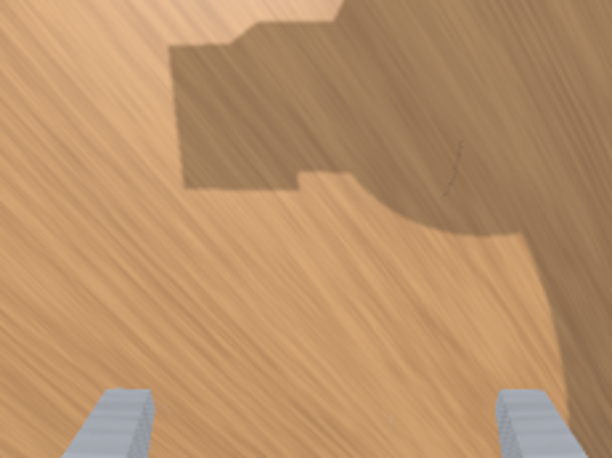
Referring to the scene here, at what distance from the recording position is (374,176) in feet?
0.539

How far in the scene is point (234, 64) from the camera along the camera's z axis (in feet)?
0.493

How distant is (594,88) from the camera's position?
0.148 m

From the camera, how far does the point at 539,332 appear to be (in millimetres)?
189

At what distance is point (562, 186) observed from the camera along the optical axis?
16.3 centimetres

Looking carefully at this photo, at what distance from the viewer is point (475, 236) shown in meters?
0.172

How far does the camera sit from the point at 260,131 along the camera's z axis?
0.522 feet
